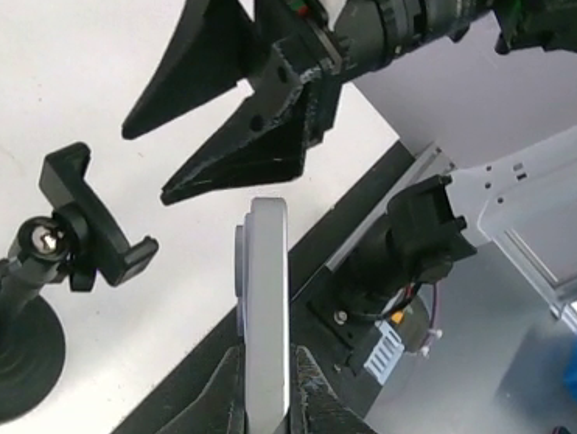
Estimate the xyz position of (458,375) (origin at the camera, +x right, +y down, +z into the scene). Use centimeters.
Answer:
(19.7, 18.4, 69.4)

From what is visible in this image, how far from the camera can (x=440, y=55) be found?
2.778ft

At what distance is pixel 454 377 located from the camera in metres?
0.69

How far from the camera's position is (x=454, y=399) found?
0.67m

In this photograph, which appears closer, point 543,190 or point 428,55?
point 543,190

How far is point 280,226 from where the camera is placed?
121 millimetres

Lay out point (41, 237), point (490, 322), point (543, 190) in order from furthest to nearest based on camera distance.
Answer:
1. point (490, 322)
2. point (543, 190)
3. point (41, 237)

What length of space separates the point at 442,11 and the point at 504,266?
614 mm

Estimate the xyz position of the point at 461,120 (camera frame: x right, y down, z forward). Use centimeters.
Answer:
(24.1, -13.2, 87.6)

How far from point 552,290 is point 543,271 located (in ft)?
0.10

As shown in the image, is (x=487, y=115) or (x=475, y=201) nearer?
(x=475, y=201)

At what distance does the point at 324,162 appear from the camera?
29.52 inches

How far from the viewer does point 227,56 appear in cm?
33.9

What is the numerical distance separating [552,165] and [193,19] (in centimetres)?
35.6

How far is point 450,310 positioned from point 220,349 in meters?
0.33

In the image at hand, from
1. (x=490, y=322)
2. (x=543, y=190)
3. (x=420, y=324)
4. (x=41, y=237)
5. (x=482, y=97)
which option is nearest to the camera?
(x=41, y=237)

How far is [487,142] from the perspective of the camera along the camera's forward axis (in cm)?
87.2

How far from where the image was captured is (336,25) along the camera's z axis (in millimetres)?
291

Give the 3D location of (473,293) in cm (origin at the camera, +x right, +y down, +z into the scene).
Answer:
(24.0, 10.0, 79.0)

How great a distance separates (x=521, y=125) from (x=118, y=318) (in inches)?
23.79

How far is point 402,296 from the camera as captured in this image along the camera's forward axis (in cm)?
68.0

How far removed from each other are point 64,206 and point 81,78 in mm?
325

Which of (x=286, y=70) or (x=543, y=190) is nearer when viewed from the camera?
(x=286, y=70)
